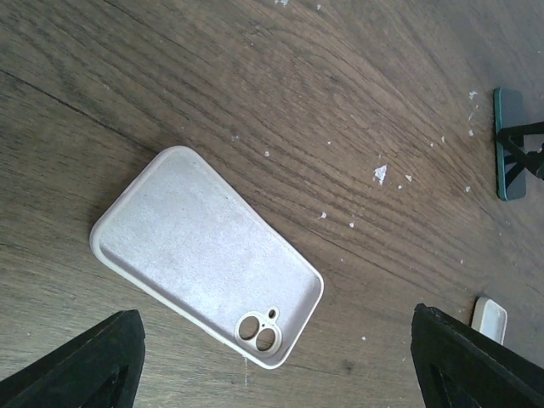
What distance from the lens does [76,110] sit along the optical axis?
0.542ft

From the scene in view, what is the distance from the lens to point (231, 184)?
0.711 ft

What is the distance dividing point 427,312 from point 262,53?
0.198 meters

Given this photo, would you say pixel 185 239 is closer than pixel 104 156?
No

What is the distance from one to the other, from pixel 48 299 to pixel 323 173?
0.630 feet

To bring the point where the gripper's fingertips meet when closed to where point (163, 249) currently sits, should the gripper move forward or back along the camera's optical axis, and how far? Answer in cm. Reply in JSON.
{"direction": "forward", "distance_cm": 9.6}

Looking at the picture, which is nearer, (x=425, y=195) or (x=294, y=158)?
(x=294, y=158)

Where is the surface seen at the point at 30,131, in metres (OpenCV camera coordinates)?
(-0.115, -0.036, 0.155)

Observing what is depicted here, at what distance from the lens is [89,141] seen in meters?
0.169

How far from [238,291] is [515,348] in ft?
1.576

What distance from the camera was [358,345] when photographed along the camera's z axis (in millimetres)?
288

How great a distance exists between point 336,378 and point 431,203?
19.8 centimetres

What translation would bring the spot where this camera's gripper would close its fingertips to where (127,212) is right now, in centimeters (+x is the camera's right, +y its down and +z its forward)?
(-8.0, -3.1, 8.3)

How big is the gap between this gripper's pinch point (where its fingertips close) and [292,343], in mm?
151

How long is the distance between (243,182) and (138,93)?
81mm

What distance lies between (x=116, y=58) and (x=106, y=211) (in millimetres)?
81

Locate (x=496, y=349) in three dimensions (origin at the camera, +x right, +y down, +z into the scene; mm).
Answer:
(44, 29, 66)

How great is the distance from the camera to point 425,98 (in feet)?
1.103

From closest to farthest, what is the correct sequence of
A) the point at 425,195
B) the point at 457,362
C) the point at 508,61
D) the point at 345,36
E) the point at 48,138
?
the point at 457,362
the point at 48,138
the point at 345,36
the point at 425,195
the point at 508,61

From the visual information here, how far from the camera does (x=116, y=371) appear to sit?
0.079 metres

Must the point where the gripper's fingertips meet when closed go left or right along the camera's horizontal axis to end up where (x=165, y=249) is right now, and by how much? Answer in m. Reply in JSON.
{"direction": "left", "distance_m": 0.064}

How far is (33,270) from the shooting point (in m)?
0.157

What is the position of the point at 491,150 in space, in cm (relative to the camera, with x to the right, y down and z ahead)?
(27.7, -7.3, 42.2)

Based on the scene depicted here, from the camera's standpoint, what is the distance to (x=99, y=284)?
0.173 metres

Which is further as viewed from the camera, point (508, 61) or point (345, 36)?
point (508, 61)

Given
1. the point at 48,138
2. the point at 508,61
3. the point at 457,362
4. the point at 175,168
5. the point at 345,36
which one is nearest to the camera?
the point at 457,362

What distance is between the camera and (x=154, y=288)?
0.619 feet
